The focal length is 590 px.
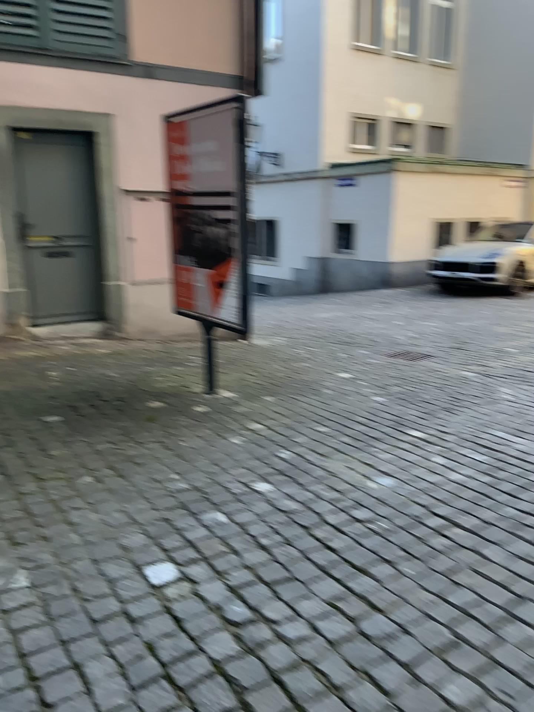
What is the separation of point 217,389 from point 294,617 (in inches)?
99.3

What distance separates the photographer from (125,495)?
2.54 m

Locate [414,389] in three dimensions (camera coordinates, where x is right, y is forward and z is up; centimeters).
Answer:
(112, 446, -31)

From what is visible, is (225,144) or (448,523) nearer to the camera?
(448,523)

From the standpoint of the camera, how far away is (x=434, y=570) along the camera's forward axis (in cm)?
207

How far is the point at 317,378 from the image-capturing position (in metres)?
4.72

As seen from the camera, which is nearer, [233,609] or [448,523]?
[233,609]

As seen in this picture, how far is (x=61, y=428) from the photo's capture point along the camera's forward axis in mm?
3314

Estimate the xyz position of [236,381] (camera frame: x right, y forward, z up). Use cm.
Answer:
(-22, 450, -25)

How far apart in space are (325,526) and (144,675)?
99 cm

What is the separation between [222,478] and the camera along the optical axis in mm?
2744

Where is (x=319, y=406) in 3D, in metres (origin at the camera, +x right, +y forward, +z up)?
(0.36, 3.96, -0.39)

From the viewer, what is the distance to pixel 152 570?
6.60 ft

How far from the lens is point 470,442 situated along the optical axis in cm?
336

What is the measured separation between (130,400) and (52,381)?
765mm

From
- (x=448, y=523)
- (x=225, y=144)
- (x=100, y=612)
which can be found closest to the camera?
(x=100, y=612)

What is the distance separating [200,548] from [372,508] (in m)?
0.79

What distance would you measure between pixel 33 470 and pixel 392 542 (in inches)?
65.1

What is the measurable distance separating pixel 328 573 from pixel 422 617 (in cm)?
35

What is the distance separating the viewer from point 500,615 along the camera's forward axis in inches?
72.4

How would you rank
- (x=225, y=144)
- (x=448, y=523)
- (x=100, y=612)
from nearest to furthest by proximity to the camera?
(x=100, y=612)
(x=448, y=523)
(x=225, y=144)

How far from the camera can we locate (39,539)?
217 centimetres
